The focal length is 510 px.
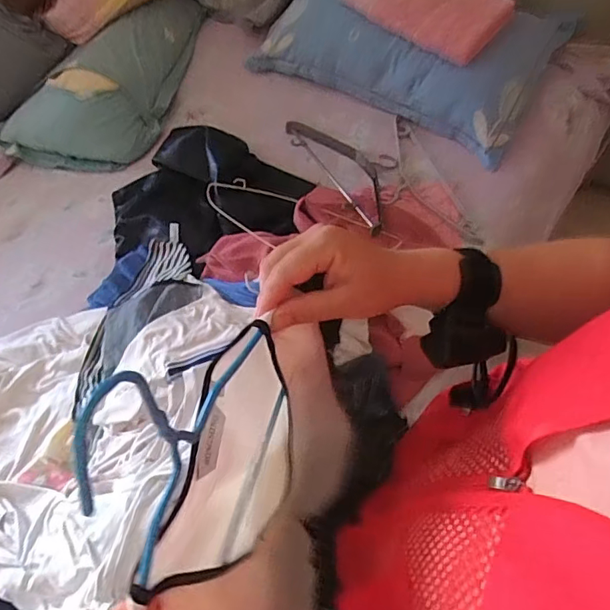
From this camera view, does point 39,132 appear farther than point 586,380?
Yes

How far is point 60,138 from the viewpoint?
1.254 meters

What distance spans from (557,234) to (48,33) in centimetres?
166.3

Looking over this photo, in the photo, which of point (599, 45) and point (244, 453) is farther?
point (599, 45)

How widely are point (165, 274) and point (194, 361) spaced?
269mm

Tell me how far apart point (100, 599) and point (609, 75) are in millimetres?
1666

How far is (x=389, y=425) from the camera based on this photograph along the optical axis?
0.907 meters

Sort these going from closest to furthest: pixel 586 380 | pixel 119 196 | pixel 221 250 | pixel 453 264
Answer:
1. pixel 586 380
2. pixel 453 264
3. pixel 221 250
4. pixel 119 196

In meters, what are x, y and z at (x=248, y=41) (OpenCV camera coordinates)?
(-0.153, -0.719, 1.357)

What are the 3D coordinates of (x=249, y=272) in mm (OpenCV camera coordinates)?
(-105, -62, 968)

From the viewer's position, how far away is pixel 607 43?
1356 mm

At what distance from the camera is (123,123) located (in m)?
1.246

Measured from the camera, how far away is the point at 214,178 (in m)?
1.133

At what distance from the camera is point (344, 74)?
1.271 metres

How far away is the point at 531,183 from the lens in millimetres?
1240

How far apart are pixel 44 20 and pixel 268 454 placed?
1403 mm

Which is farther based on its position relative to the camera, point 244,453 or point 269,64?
point 269,64

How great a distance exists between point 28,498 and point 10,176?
0.808m

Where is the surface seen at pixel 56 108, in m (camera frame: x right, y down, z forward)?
(-0.594, -0.470, 1.211)

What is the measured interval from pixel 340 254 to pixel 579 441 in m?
0.189

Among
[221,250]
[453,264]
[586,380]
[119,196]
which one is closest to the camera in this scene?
[586,380]

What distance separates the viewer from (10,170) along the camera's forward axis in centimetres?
128.2

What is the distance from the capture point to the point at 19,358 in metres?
1.020
